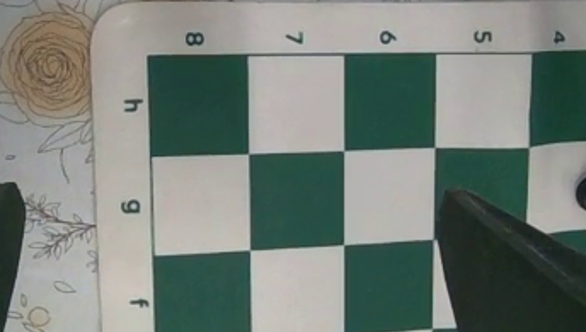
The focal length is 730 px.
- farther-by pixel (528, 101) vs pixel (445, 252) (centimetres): 15
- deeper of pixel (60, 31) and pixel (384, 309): pixel (384, 309)
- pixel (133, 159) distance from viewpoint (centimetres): 27
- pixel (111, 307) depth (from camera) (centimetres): 27
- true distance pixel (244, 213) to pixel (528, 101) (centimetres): 12
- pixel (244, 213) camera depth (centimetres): 28
